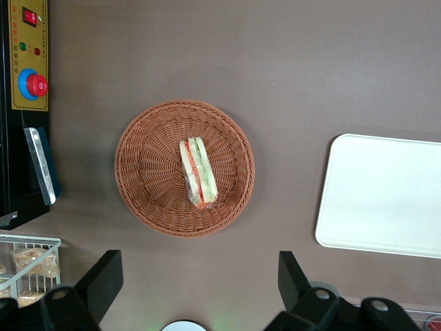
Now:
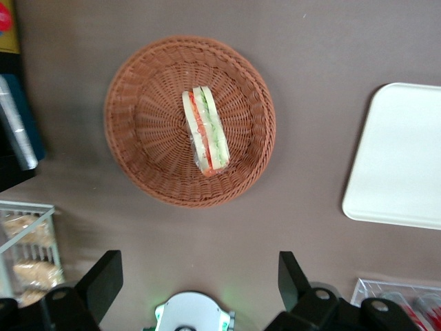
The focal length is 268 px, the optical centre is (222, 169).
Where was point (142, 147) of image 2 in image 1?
[144, 186]
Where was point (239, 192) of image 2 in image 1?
[226, 223]
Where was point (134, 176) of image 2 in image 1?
[137, 210]
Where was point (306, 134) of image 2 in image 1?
[281, 174]
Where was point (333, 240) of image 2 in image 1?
[310, 266]
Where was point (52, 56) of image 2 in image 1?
[74, 113]
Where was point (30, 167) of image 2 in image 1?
[51, 202]
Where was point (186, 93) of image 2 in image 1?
[182, 142]
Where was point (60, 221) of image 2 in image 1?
[66, 253]
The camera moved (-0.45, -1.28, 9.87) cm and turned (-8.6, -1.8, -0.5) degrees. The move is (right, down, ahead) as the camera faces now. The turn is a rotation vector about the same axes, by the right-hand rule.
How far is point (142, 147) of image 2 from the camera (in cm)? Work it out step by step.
Same point in image 1: (144, 186)
Lens distortion: small
With the camera's turn undone = (144, 186) rotated by (8.6, 1.8, 0.5) degrees = (153, 145)
Shift in x = 153 - 142 = 11 px
Pixels from centre = 153 - 222 = -69 px
Depth = (focal length · move right - pixels from centre · move ahead) / shift = (268 · (-0.45) - (-69) · 9.87) / 11 = (-120.6 - (-681.03)) / 11 = 560.43 / 11 = 50.9 cm
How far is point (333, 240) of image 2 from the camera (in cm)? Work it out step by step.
Same point in image 1: (310, 266)
Lens distortion: small
With the camera's turn undone = (310, 266) rotated by (8.6, 1.8, 0.5) degrees = (315, 224)
Shift in x = 315 - 333 = -18 px
Pixels from centre = 315 - 222 = 93 px
Depth = (focal length · move right - pixels from centre · move ahead) / shift = (268 · (-0.45) - 93 · 9.87) / (-18) = (-120.6 - 917.91) / (-18) = -1038.51 / (-18) = 57.7 cm
